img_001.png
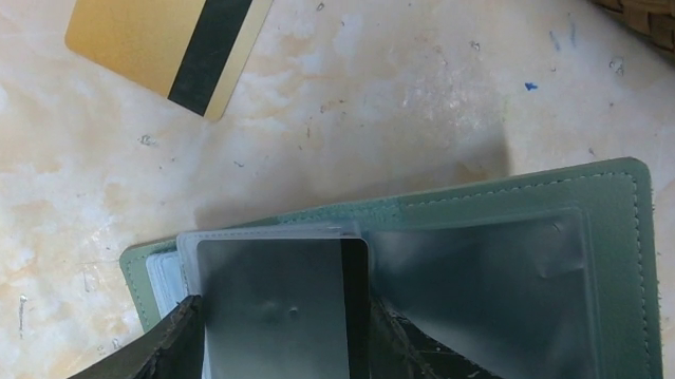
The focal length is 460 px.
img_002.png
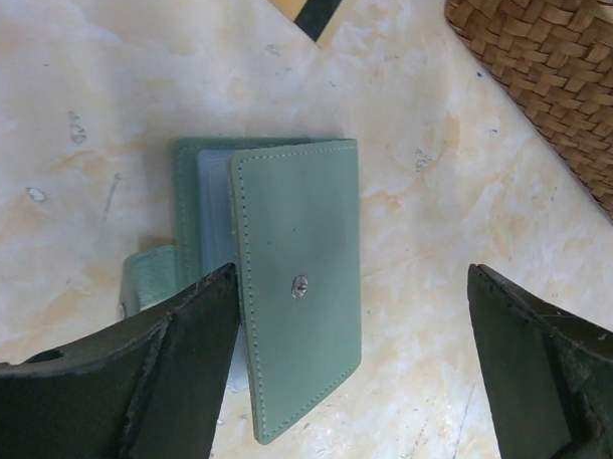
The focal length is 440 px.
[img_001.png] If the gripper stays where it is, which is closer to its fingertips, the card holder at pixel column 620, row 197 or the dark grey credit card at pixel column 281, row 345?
dark grey credit card

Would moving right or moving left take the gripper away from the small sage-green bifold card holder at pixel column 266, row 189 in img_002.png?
right

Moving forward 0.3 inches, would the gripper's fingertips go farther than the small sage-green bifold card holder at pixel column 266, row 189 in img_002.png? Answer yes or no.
No

